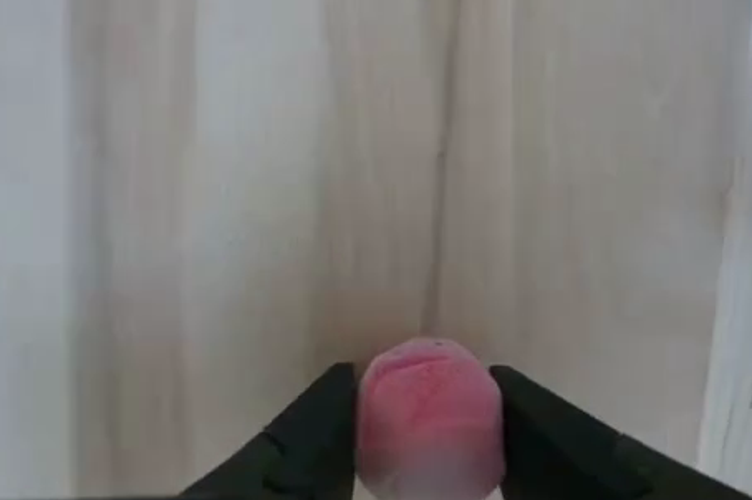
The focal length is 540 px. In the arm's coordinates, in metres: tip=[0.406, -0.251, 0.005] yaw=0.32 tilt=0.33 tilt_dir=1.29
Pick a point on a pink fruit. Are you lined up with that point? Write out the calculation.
Pink fruit: pixel (431, 404)
Going straight down, the gripper lands at: (431, 394)
Offset right in the image ≈ -0.006 m
Offset up in the image ≈ 0.004 m
Image right, in the arm's axes = (cos(yaw), sin(yaw)) = (cos(0.32), sin(0.32)) = (0.949, 0.315)
Image up, in the arm's axes = (-sin(yaw), cos(yaw)) = (-0.315, 0.949)
Move = offset right · image right + offset up · image up = -0.006 · (0.949, 0.315) + 0.004 · (-0.315, 0.949) = (-0.007, 0.002) m
New position = tip + move = (0.406, -0.251) + (-0.007, 0.002) = (0.399, -0.249) m
Length of the move = √((-0.007)² + 0.002²) = 0.007 m
Lined up (within 0.02 m)? 0.007 < 0.02, so yes
